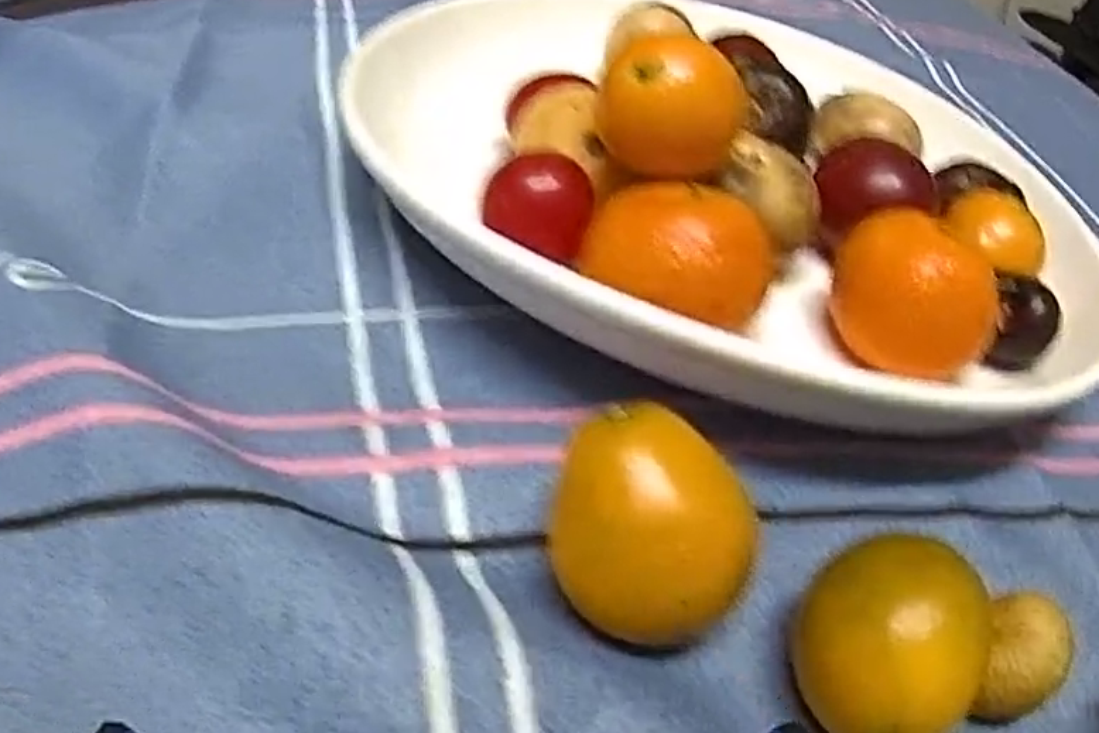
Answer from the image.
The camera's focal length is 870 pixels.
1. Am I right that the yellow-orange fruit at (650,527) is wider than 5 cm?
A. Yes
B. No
B
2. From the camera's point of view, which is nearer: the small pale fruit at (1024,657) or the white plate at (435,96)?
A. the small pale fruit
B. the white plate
A
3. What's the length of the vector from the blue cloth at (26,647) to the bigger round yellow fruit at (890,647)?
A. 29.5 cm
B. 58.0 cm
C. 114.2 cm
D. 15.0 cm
D
